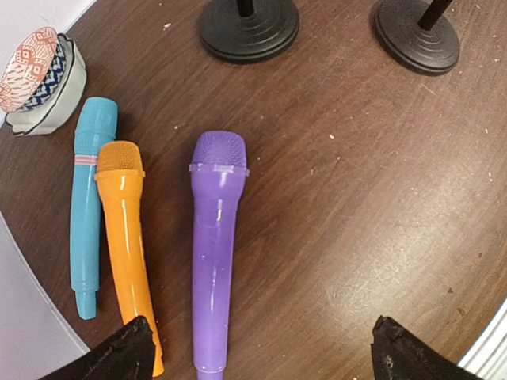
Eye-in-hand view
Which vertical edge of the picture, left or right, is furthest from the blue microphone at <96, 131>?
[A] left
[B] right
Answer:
B
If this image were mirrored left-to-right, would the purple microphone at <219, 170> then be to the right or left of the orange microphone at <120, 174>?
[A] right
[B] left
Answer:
B
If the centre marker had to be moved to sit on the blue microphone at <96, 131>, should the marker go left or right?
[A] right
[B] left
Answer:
B
